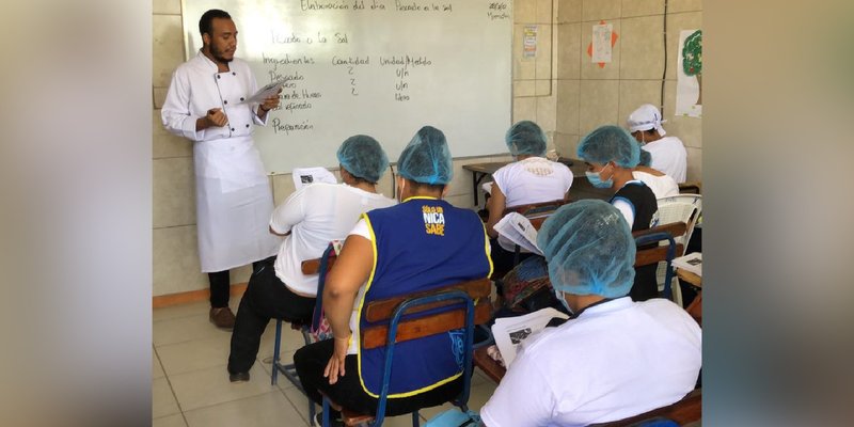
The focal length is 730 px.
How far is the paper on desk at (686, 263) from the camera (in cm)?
258.4
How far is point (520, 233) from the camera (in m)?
2.90
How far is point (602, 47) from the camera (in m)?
5.29
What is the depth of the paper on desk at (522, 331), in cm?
201.4
